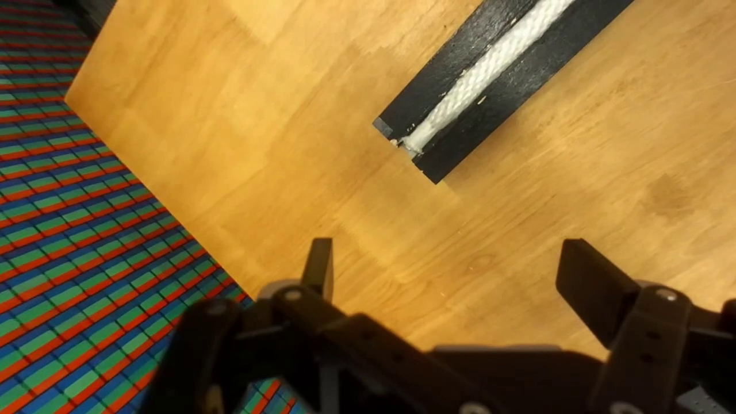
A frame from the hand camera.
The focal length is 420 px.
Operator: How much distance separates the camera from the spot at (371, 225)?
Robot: 40.8 centimeters
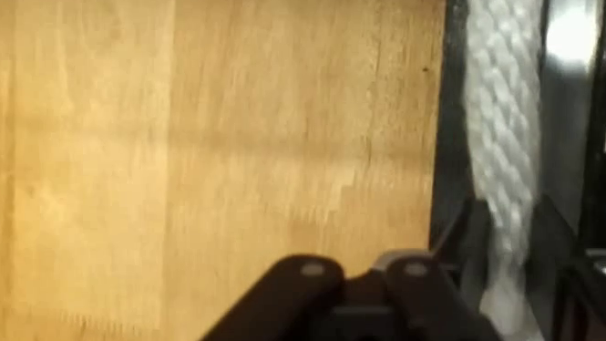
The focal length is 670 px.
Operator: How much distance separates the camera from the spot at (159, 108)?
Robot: 28.5 centimeters
